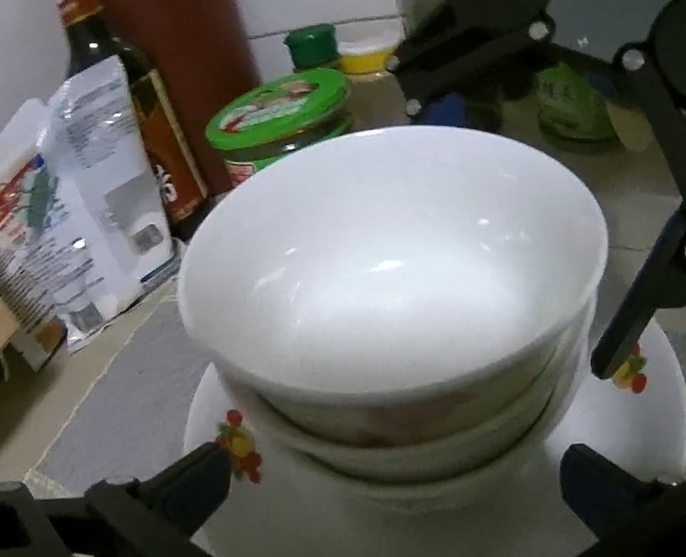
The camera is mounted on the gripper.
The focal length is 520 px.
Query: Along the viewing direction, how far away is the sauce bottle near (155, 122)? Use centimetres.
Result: 33.6
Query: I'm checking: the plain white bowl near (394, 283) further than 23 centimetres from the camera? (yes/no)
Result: No.
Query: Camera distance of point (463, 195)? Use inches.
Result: 6.3
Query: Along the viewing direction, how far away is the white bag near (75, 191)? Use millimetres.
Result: 300
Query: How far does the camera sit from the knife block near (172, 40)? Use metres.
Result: 0.349
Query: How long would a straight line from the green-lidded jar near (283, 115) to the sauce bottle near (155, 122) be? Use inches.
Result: 3.7
